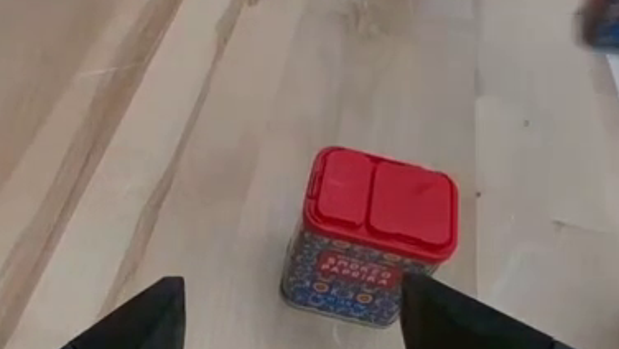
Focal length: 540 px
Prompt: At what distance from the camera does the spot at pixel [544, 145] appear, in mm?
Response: Somewhere near 395 mm.

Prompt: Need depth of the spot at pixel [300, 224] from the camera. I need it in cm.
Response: 23.8 cm.

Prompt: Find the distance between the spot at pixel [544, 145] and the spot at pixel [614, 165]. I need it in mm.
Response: roughly 49 mm

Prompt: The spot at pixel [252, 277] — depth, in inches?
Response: Maybe 11.4 in.

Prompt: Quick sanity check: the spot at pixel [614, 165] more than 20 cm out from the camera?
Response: yes

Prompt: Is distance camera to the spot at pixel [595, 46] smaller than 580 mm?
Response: yes

